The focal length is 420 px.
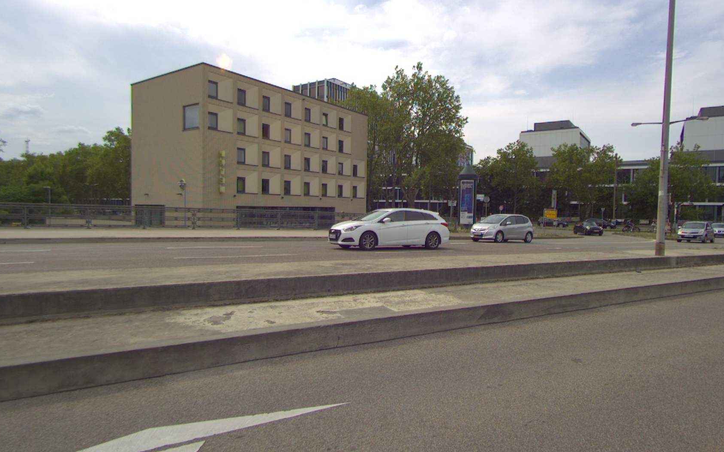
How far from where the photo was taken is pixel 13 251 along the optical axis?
10697 millimetres

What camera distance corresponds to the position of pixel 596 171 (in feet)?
227

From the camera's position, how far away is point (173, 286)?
527 centimetres

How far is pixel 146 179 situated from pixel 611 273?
44449 millimetres

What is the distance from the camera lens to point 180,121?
39.7 meters

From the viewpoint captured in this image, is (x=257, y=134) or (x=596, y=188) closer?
(x=257, y=134)

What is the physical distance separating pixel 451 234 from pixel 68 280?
13.1m

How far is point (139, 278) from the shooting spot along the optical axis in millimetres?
5529

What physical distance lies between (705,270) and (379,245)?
885cm

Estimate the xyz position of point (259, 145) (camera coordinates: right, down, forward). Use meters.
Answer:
(-10.53, -8.00, 43.51)

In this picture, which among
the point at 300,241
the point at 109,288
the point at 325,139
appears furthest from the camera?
the point at 325,139

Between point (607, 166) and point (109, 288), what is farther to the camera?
point (607, 166)

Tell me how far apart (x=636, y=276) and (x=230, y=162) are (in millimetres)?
37454

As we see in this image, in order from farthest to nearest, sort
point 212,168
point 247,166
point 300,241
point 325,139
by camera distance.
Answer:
point 325,139 → point 247,166 → point 212,168 → point 300,241

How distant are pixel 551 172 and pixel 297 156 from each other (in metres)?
50.9

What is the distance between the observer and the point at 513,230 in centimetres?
2247

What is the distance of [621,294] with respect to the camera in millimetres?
7748

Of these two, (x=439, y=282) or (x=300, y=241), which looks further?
(x=300, y=241)

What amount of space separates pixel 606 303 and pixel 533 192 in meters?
76.0

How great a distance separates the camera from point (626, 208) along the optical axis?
70.2m

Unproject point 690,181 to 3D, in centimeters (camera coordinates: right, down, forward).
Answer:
(5092, -671, 6479)

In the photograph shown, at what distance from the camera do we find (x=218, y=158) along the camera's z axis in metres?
39.3

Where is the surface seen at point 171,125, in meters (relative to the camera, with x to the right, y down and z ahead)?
(-18.26, -9.24, 40.50)
